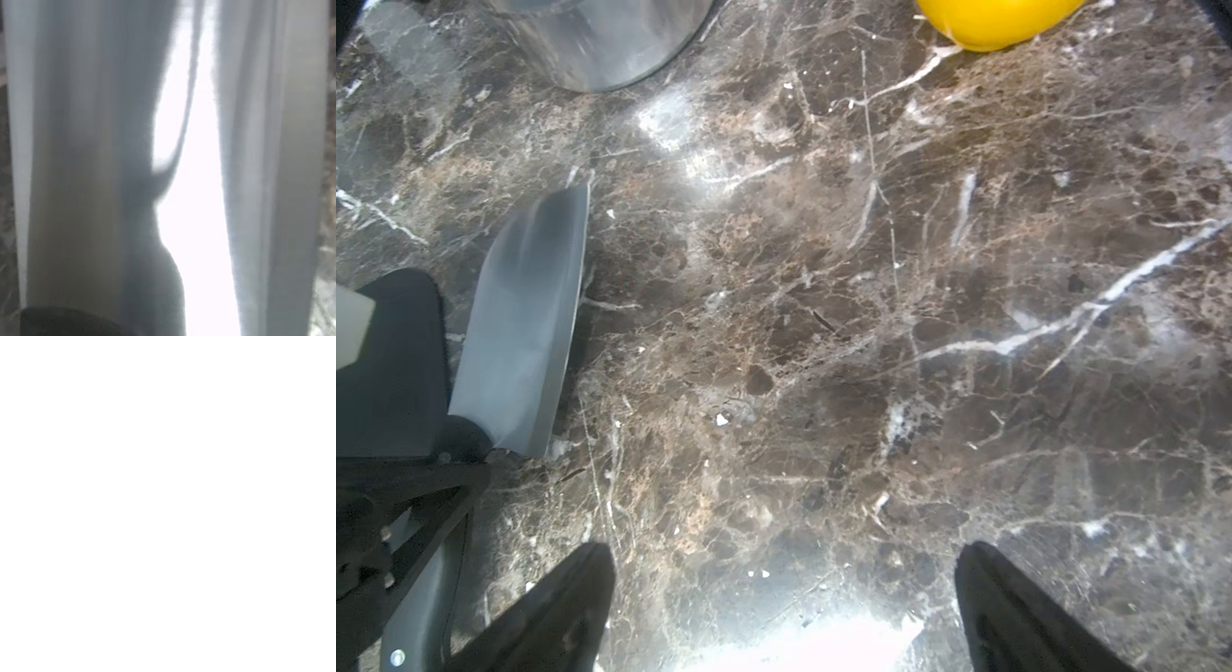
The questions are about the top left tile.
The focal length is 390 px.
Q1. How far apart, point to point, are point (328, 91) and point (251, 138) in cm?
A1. 2.3

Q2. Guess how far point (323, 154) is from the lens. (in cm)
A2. 11.8

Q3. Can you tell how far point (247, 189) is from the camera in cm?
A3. 11.2

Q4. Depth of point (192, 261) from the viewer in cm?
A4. 10.7

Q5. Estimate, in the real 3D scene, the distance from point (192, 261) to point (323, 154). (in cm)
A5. 4.3

